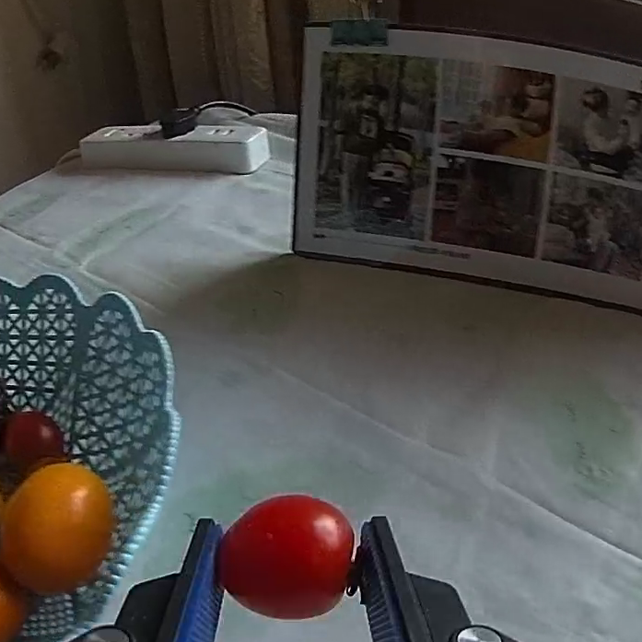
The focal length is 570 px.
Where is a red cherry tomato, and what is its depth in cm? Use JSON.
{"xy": [285, 557], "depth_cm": 10.8}
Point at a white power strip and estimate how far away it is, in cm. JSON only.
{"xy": [213, 145], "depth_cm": 44.8}
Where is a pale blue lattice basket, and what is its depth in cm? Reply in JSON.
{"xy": [69, 358], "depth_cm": 23.9}
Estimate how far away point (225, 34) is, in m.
0.66
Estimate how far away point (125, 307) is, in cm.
21.5
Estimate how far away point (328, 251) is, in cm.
33.7
